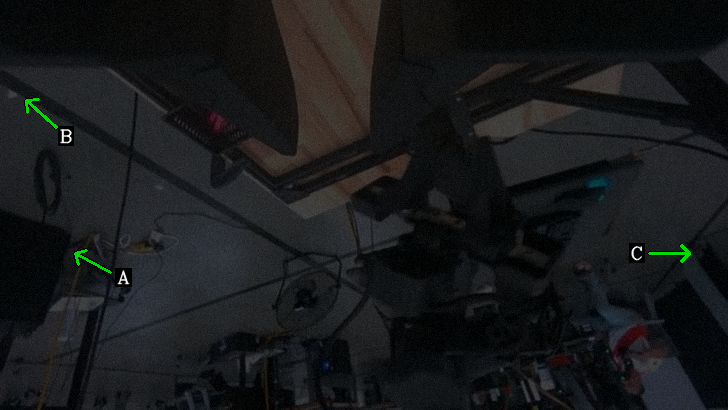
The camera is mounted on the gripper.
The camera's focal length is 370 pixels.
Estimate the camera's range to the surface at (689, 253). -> approximately 4.63 m
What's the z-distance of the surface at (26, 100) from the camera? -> approximately 1.47 m
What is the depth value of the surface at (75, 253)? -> approximately 2.34 m
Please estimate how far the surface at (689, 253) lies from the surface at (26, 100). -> approximately 6.41 m
